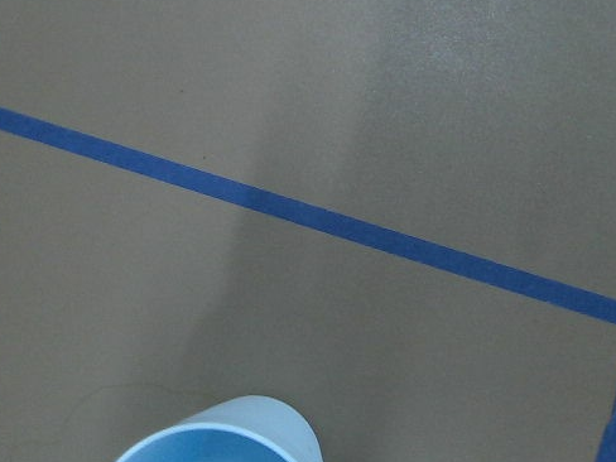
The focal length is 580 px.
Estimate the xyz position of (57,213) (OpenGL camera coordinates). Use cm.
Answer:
(-11.5, 0.8, -27.0)

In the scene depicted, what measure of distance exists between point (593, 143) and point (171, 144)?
18.8cm

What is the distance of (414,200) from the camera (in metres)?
0.255

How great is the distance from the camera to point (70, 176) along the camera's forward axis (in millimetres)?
270

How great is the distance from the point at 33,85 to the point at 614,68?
10.36 inches

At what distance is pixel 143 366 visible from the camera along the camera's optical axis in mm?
262

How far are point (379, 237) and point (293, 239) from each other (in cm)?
3.8

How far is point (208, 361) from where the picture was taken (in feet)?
0.851

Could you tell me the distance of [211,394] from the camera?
0.259 metres

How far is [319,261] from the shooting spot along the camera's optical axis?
258 millimetres

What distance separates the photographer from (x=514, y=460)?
0.245m

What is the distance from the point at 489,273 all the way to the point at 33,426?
214mm

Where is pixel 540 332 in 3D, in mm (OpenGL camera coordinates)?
(100, -44, -247)

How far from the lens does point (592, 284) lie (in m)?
0.247

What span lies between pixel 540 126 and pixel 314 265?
0.116 metres

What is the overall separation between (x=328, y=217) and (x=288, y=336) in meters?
0.055

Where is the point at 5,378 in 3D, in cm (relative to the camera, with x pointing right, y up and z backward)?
(-13.7, -6.7, -26.7)

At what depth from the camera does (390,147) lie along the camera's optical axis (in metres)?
0.258
